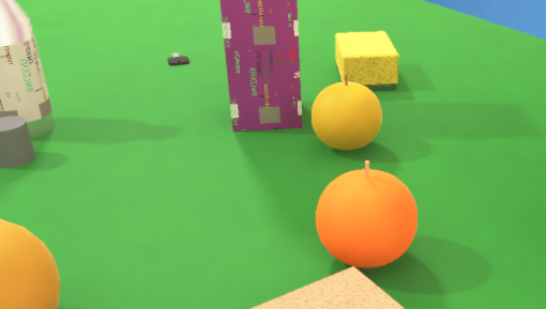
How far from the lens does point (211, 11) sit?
1037 millimetres

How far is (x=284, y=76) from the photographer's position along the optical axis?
58.1 centimetres

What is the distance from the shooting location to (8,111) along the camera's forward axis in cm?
60.2

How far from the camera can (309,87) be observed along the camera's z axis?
70.3cm

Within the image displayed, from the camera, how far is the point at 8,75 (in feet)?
1.93

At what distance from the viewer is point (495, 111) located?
615 millimetres

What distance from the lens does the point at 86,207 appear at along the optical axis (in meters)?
0.49

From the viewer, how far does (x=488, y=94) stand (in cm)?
65.7
